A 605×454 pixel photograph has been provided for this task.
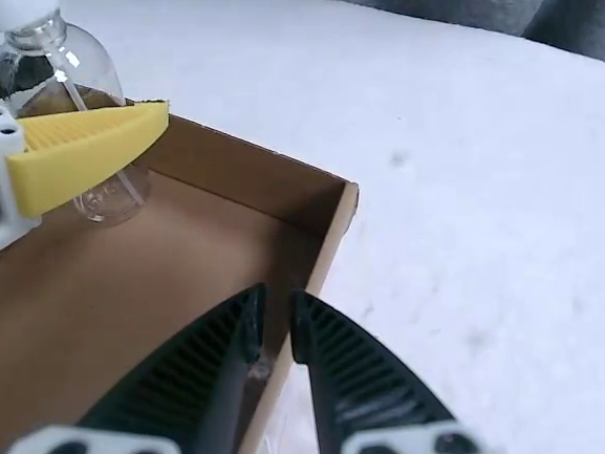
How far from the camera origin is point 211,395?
0.307 feet

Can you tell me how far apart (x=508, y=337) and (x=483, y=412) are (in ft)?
0.145

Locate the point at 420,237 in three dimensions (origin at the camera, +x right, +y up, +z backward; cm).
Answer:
(7.1, -0.6, -28.3)

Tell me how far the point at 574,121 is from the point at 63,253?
35.0 cm

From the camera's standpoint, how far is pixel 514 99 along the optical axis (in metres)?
0.351

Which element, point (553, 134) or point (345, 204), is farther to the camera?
point (553, 134)

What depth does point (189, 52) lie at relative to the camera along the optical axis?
353mm

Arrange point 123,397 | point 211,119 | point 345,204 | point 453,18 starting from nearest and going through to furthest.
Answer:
point 123,397 → point 345,204 → point 211,119 → point 453,18

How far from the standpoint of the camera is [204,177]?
0.891 ft

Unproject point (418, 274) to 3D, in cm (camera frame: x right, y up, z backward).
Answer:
(6.6, -2.7, -27.0)

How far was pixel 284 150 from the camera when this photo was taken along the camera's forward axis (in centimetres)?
31.2

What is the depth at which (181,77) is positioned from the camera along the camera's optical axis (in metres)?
0.340

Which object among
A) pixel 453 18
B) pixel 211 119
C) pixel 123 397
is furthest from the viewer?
pixel 453 18

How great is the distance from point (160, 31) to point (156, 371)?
1.067ft

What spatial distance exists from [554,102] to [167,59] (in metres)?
0.287

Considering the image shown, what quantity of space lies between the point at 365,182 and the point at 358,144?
3.3 centimetres

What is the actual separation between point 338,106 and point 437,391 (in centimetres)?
20.0

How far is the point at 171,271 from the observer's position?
0.255 m

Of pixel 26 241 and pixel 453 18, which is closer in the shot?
pixel 26 241

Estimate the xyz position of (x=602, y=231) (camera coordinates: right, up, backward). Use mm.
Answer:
(187, -3, -296)

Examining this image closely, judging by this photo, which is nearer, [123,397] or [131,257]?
[123,397]

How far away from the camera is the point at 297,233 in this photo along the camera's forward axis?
0.892 feet

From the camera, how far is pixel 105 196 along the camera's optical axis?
0.252 m
